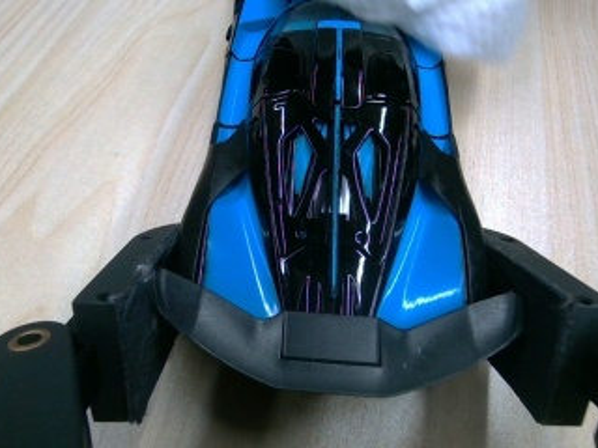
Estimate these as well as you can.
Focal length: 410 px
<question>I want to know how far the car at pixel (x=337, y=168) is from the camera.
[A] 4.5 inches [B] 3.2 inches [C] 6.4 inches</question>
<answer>[B] 3.2 inches</answer>
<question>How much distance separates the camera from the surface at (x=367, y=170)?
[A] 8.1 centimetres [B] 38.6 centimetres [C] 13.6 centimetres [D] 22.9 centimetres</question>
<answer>[A] 8.1 centimetres</answer>
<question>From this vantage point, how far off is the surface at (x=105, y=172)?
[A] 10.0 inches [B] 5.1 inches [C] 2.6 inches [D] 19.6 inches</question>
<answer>[B] 5.1 inches</answer>
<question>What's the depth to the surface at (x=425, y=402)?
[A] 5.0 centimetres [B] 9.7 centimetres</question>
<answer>[B] 9.7 centimetres</answer>
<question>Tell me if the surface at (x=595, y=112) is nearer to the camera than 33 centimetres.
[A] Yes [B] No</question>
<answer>[A] Yes</answer>
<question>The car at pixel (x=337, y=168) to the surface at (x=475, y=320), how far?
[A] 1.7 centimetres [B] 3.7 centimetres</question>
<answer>[B] 3.7 centimetres</answer>
